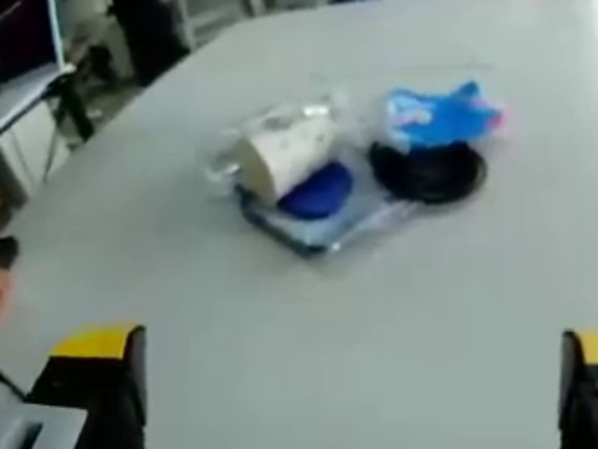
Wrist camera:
I want to know how far the dish at column 427, row 170 is from the camera.
Roughly 32 centimeters.
Estimate depth: point column 271, row 303.
Roughly 29 centimeters.
Could you check if point column 375, row 255 is closer to the camera than 40 centimeters?
Yes.
What distance is point column 597, row 190 from the camera at?
Roughly 26 centimeters.
